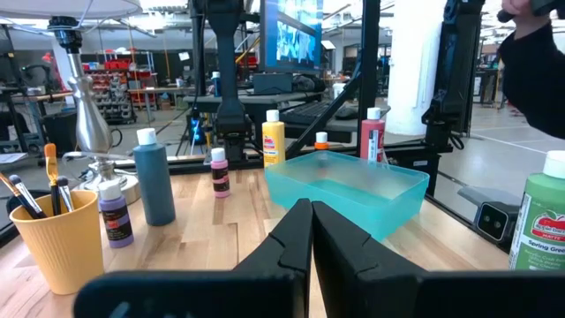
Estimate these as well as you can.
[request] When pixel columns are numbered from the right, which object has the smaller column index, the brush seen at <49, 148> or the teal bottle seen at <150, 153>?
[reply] the teal bottle
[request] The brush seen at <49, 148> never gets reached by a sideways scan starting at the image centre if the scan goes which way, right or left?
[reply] right
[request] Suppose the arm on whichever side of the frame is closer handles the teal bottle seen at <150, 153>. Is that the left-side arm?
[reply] yes
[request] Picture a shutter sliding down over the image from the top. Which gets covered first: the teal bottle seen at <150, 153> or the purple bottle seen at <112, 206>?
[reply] the teal bottle
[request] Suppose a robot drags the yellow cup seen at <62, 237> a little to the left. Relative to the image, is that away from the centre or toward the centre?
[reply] away from the centre
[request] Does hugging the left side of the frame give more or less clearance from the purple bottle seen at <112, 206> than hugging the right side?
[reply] less
